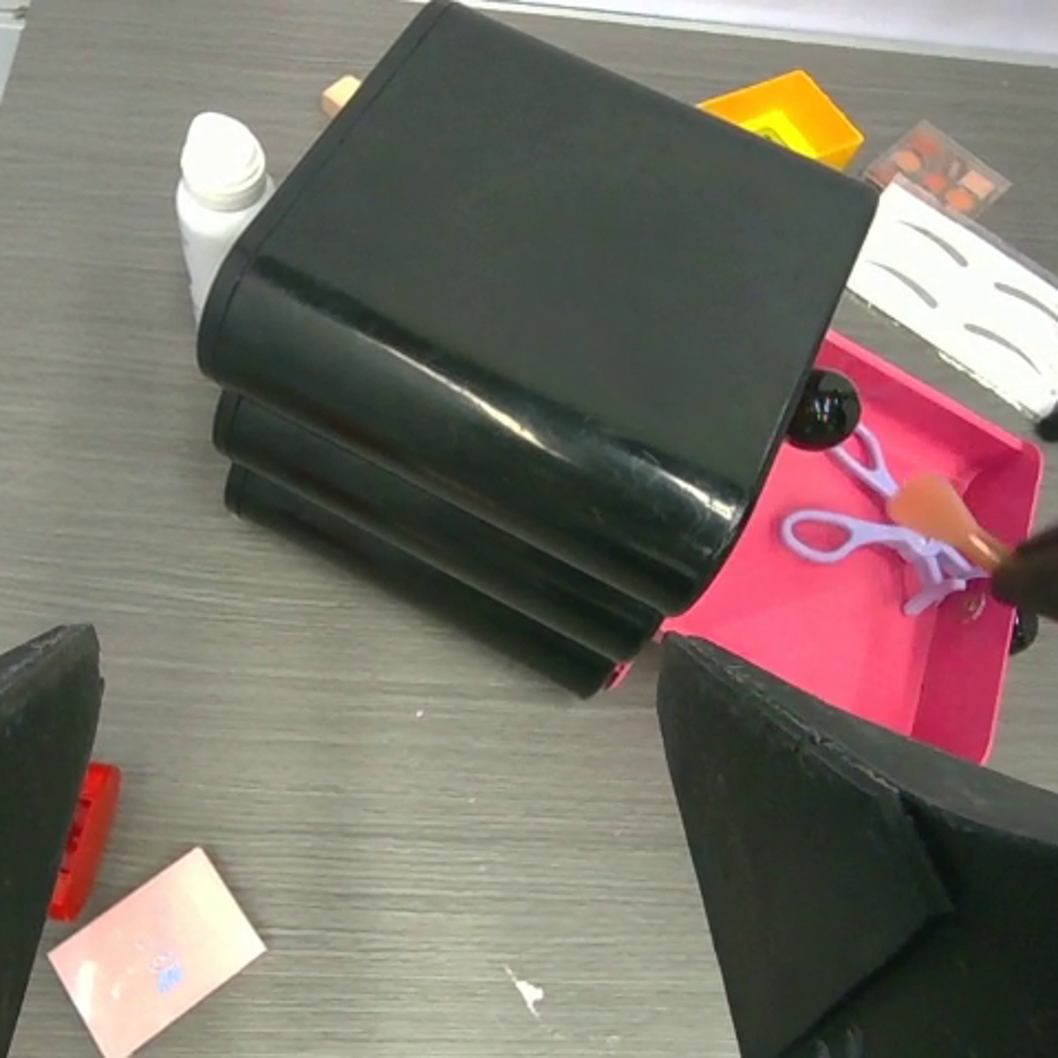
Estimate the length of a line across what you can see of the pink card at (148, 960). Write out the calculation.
True size ≈ 7.3 cm
Edges: (78, 1011), (234, 900)
Size in the image = √((234 − 78)² + (1011 − 900)²) = 191 px
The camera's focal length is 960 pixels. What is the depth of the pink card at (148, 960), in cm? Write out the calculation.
Distance = focal length × true size ÷ size in the image = 960 × 7.3 ÷ 191 = 36.7 cm
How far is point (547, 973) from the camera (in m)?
0.405
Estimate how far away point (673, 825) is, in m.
0.434
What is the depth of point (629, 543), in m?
0.303
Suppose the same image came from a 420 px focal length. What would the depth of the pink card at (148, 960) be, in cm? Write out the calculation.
Distance = focal length × true size ÷ size in the image = 420 × 7.3 ÷ 191 = 16.1 cm
